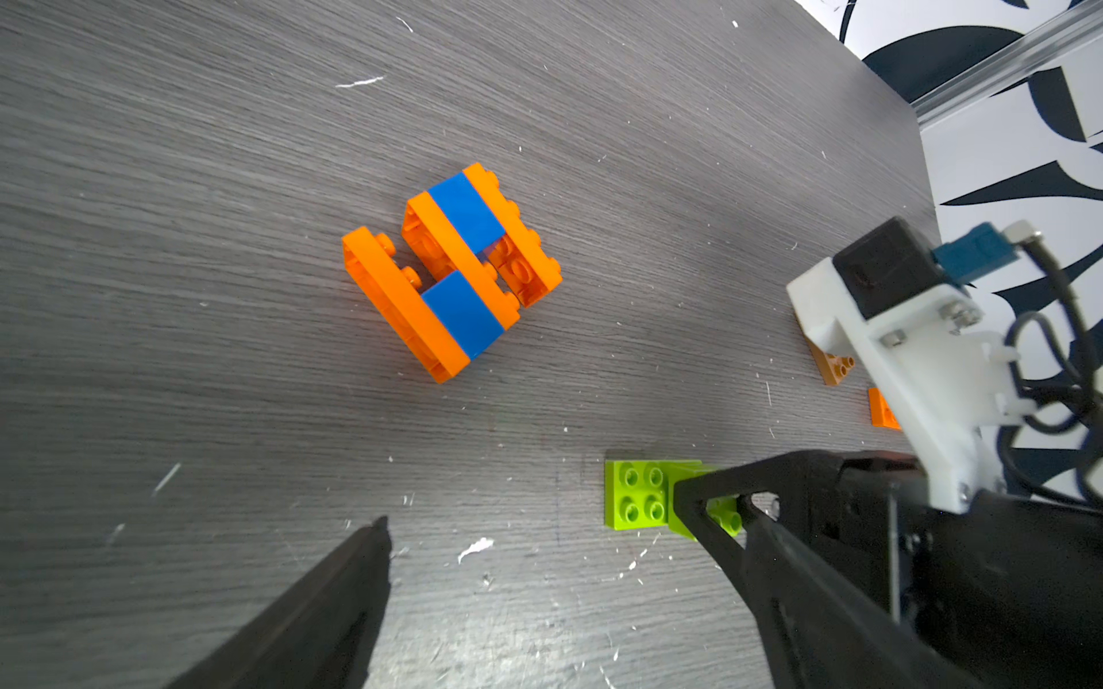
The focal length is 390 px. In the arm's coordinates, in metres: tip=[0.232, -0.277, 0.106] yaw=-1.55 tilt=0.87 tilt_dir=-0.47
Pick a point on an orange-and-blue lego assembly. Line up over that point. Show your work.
Orange-and-blue lego assembly: at (465, 233)
Spot straight below the gripper: (458, 504)
Error right in the image ≈ -0.013 m
Error up in the image ≈ 0.106 m
Image right, in the arm's axes = (cos(yaw), sin(yaw)) = (cos(-1.55), sin(-1.55)) = (0.021, -1.000)
Image up, in the arm's axes = (-sin(yaw), cos(yaw)) = (1.000, 0.021)
Move = error right × image right + error up × image up = -0.013 × (0.021, -1.000) + 0.106 × (1.000, 0.021) = (0.106, 0.015) m
Target = tip + move = (0.232, -0.277) + (0.106, 0.015) = (0.338, -0.262) m
Length of the move = √(0.106² + 0.015²) = 0.107 m
Lined up before moving (within 0.02 m)? 0.107 ≥ 0.02, so no
